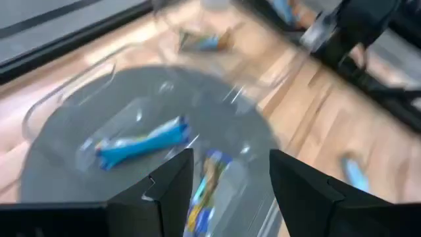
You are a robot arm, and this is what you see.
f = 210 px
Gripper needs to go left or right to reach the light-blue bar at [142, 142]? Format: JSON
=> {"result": "left"}
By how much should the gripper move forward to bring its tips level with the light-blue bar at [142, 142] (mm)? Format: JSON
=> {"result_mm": 165}
